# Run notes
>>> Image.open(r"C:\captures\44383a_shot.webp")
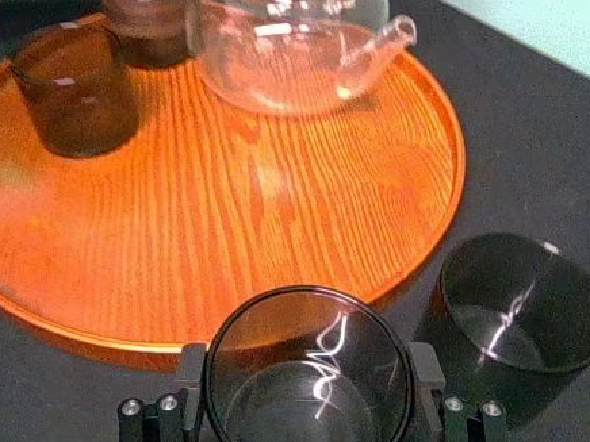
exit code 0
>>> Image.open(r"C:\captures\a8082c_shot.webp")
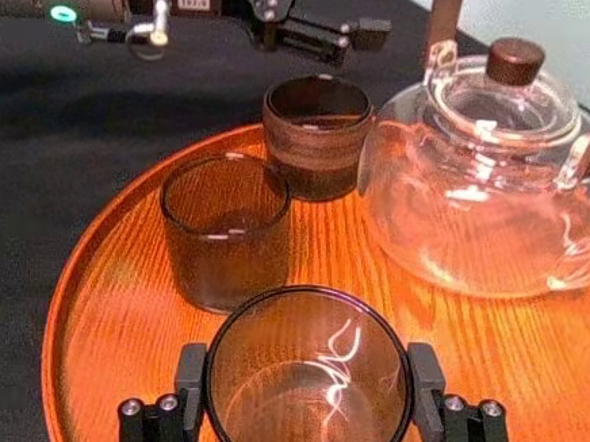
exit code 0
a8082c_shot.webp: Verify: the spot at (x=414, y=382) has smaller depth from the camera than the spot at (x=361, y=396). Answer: yes
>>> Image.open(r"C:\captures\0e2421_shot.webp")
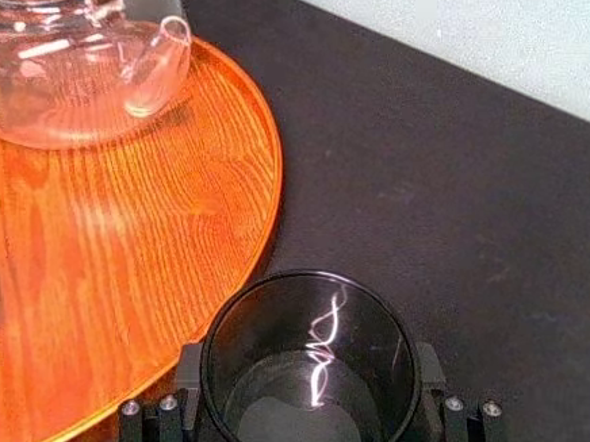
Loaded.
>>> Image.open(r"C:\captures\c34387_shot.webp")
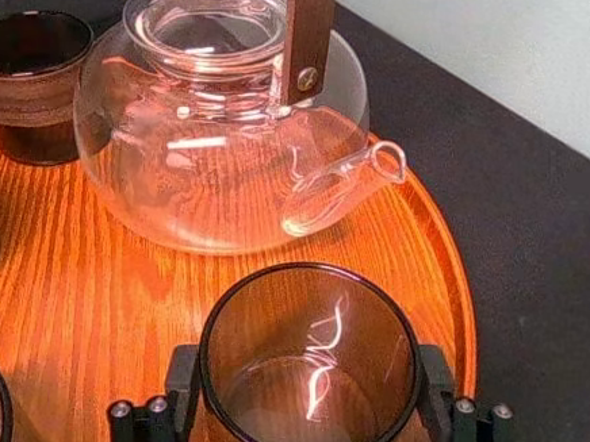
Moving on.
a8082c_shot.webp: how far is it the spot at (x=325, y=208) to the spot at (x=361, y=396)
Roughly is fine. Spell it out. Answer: one hundred seventy-one millimetres
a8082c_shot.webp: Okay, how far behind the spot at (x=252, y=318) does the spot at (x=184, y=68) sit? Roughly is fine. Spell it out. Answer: three hundred eleven millimetres
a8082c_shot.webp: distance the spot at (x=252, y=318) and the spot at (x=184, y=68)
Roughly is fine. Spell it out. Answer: three hundred seventy millimetres
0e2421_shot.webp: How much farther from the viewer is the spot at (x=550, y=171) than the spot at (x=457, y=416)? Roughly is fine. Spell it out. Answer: one hundred fifty-three millimetres
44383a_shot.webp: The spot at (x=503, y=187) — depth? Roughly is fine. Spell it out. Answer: three hundred thirty-three millimetres
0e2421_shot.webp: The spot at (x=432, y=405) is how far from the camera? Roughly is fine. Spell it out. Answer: one hundred sixty-one millimetres
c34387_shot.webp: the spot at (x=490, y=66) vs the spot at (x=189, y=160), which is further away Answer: the spot at (x=490, y=66)
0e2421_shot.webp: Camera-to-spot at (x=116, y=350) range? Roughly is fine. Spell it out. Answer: two hundred twenty-eight millimetres
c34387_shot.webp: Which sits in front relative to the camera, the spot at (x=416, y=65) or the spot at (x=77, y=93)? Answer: the spot at (x=77, y=93)
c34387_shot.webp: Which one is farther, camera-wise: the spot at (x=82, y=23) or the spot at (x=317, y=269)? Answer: the spot at (x=82, y=23)
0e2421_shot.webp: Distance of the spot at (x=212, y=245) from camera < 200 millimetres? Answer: no
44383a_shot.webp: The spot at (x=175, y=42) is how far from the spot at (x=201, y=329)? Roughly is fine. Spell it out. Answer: two hundred thirty-one millimetres
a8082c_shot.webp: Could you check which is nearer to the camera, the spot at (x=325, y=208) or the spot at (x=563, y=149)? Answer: the spot at (x=563, y=149)
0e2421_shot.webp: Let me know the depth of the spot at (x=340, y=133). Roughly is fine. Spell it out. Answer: three hundred twenty-seven millimetres
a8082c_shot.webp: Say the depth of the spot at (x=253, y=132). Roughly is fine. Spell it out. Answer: three hundred ninety-one millimetres
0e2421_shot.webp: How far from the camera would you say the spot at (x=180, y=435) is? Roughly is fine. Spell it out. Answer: one hundred fifty millimetres
